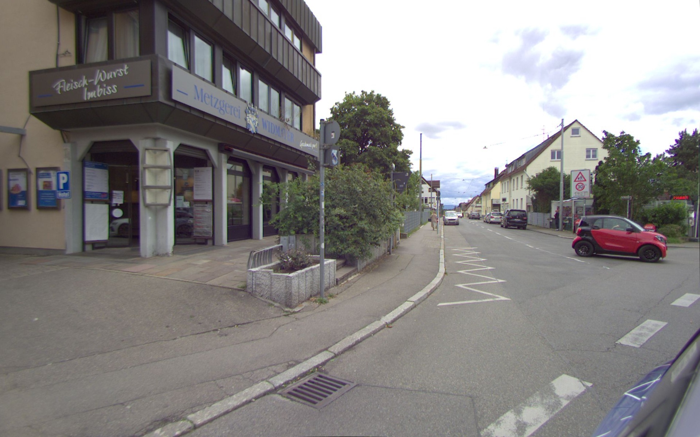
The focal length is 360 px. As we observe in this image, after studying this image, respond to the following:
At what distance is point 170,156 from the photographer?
31.4 feet

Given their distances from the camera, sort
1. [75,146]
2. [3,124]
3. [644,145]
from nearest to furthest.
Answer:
1. [75,146]
2. [3,124]
3. [644,145]

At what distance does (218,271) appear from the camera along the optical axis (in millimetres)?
6453

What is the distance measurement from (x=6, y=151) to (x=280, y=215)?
693 cm

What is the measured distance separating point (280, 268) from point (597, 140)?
48.3 meters

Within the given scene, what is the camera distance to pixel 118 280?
576cm

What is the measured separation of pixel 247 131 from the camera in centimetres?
997

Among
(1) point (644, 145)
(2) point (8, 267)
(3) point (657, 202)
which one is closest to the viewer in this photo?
(2) point (8, 267)

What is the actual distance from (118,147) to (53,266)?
110 inches

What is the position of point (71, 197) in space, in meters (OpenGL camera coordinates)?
(-6.16, 0.37, -8.13)

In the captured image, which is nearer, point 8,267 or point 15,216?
point 8,267

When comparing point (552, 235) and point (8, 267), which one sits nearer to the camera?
point (8, 267)

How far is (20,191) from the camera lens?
8.80m

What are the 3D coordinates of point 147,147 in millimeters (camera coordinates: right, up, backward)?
(-4140, 1346, -7580)

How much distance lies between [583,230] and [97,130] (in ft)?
51.1

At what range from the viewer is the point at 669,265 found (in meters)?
10.9

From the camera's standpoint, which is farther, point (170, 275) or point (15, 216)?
point (15, 216)

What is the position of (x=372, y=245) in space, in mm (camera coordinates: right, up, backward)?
(799, -883, -10514)

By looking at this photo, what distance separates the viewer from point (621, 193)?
975 inches

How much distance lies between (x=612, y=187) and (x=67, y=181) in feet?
98.0

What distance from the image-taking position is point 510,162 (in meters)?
59.2

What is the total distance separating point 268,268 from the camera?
593 centimetres

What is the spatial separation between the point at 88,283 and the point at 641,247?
1593 cm
